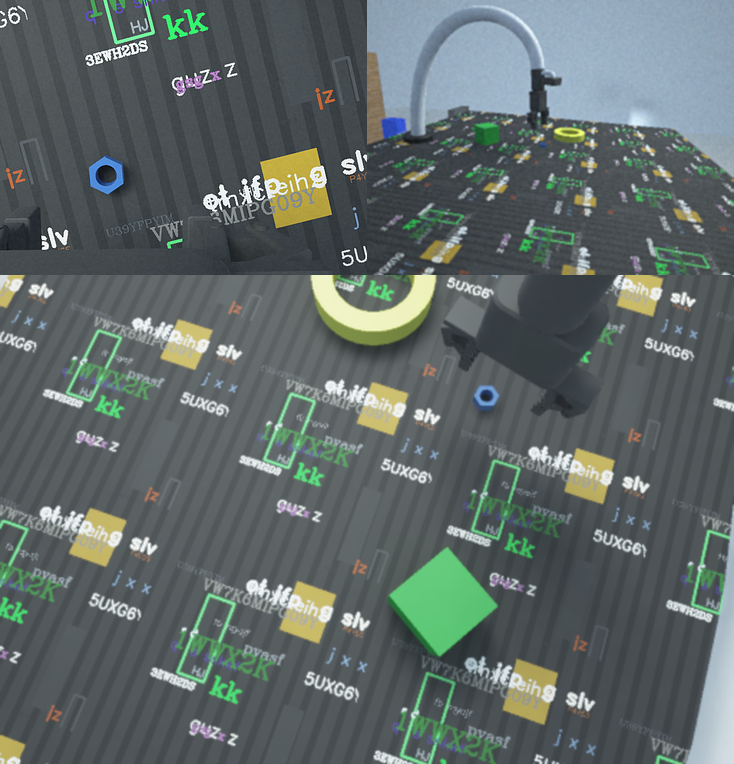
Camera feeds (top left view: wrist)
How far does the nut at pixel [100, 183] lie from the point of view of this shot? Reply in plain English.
Relative to the camera, the nut at pixel [100, 183] sits at a depth of 19.6 cm.
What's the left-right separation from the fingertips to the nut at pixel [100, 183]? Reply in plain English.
The side offset from the fingertips to the nut at pixel [100, 183] works out to 1.1 cm to the left.
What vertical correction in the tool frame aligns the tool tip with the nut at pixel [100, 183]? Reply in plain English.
For the arm to point straight at the nut at pixel [100, 183], its up/down shift in the gripper's own frame is 0.3 cm up.
